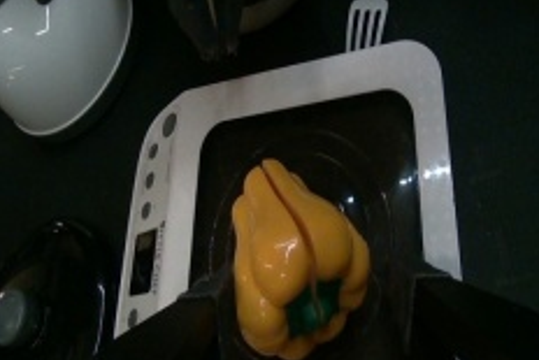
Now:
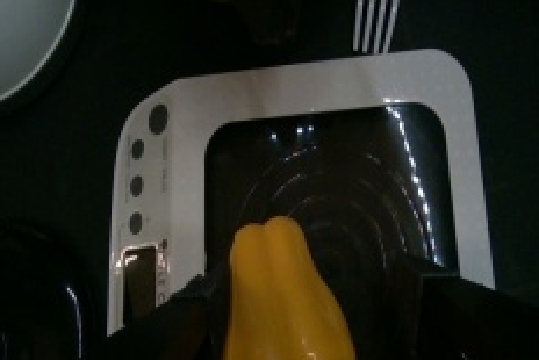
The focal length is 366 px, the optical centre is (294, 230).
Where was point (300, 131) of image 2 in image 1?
[281, 123]
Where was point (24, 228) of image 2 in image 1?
[71, 223]
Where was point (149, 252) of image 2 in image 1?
[153, 233]
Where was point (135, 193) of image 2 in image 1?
[148, 187]
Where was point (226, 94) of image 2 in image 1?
[221, 98]
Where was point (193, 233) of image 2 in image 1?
[186, 214]
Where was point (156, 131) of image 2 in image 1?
[167, 134]
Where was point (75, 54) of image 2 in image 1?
[123, 89]
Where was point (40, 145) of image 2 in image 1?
[91, 160]
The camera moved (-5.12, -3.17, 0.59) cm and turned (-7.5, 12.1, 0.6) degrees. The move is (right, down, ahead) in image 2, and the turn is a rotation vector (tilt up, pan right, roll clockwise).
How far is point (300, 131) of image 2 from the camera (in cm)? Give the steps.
In image 1: (281, 123)
Lens distortion: small, but non-square pixels can throw off triangulation
Depth by eye ~ 17.8 cm
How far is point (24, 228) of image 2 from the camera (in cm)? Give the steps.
In image 1: (71, 223)
Lens distortion: small
Corrected for the turn = (71, 223) rotated by (7.5, -12.1, -0.6) degrees = (-57, 172)
Shift in x = -57 - 24 = -81 px
Pixels from centre = -57 - 294 = -351 px
Depth = (focal length * move right - pixels from centre * move ahead) / shift = (366 * (-5.12) - (-351) * 0.59) / (-81) = (-1873.92 - (-207.09)) / (-81) = -1666.83 / (-81) = 20.6 cm
